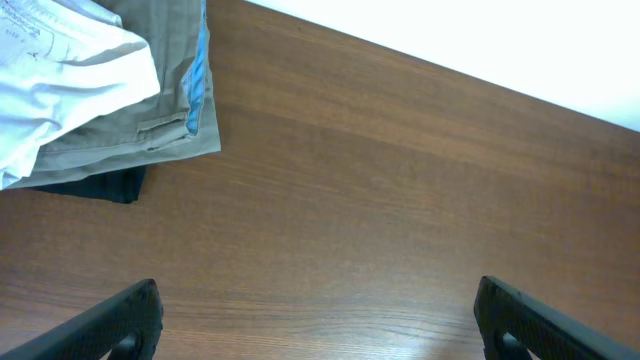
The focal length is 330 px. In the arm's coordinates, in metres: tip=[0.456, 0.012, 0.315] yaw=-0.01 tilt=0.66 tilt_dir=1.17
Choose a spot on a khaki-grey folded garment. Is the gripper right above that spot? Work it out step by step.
Khaki-grey folded garment: at (150, 135)
Going straight down, the gripper lands at: (245, 245)
Error right in the image ~ -0.107 m
Error up in the image ~ 0.116 m
Image right, in the arm's axes = (cos(yaw), sin(yaw)) = (cos(-0.01), sin(-0.01)) = (1.000, -0.010)
Image up, in the arm's axes = (-sin(yaw), cos(yaw)) = (0.010, 1.000)
Move = error right * image right + error up * image up = -0.107 * (1.000, -0.010) + 0.116 * (0.010, 1.000) = (-0.106, 0.117) m
Target = tip + move = (0.456, 0.012) + (-0.106, 0.117) = (0.350, 0.129) m
Distance to move = sqrt((-0.106)**2 + 0.117**2) = 0.158 m
Lined up (within 0.02 m)? 0.158 >= 0.02, so no
